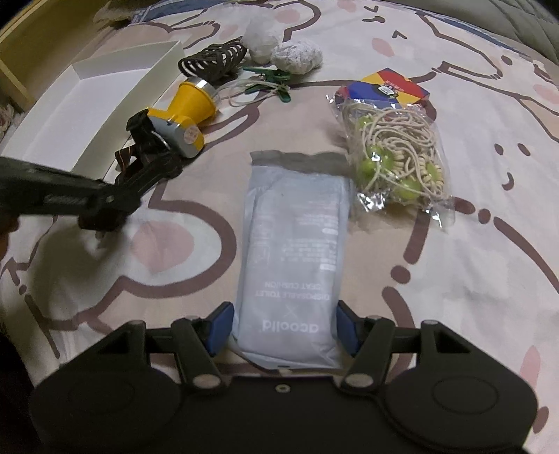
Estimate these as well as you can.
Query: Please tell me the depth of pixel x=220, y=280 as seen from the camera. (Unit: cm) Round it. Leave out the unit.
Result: 18
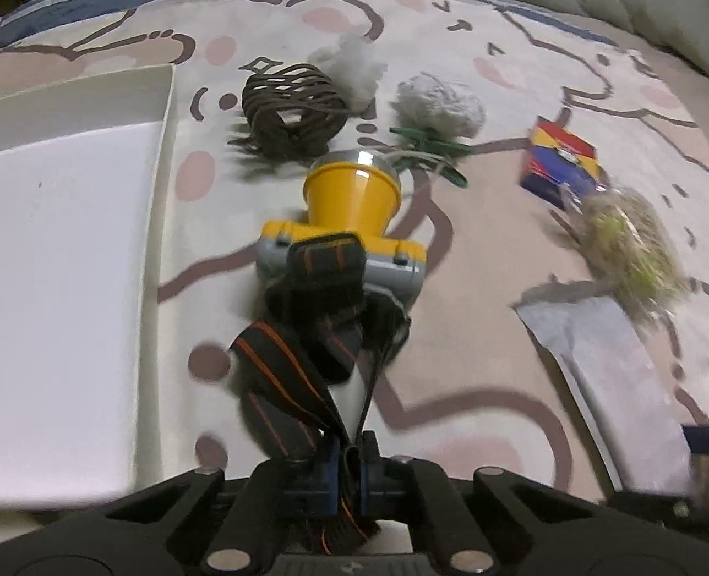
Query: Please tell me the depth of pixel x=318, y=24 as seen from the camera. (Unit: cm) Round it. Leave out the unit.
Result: 34
